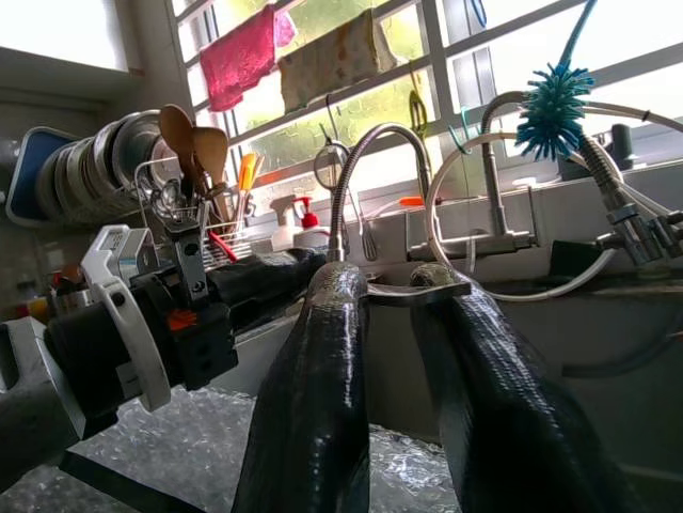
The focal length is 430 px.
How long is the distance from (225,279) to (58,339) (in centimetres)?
7.6

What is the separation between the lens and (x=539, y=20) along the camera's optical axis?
57.1 centimetres

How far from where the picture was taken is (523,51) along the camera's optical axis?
0.639m

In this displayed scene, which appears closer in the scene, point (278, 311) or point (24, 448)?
point (24, 448)

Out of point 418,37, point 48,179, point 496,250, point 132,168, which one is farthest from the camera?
point 48,179

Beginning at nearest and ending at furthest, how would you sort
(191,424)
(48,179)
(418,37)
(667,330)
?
(191,424), (667,330), (418,37), (48,179)

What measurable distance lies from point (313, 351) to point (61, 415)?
0.507ft

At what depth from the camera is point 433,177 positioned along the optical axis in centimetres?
63.1

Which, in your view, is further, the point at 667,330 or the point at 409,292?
the point at 667,330

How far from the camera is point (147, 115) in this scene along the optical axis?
2.782 ft

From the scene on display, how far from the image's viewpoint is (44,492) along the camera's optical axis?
0.759 feet

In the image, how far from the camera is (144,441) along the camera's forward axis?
0.232 meters

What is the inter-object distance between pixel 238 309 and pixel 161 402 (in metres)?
0.055

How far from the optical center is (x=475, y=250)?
59.2cm

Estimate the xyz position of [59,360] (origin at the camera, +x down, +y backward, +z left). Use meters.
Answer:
(0.048, -0.177, 0.119)

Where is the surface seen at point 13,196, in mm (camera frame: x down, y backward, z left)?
(-119, -976, 761)

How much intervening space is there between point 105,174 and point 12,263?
0.402 meters

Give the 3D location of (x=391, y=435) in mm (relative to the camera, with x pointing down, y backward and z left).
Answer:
(82, -184, -22)

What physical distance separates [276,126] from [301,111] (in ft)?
0.235

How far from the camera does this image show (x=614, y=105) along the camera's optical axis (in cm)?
42.0

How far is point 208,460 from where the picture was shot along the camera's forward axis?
0.203m

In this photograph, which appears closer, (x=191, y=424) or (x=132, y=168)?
(x=191, y=424)

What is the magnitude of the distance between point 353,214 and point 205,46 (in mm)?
534
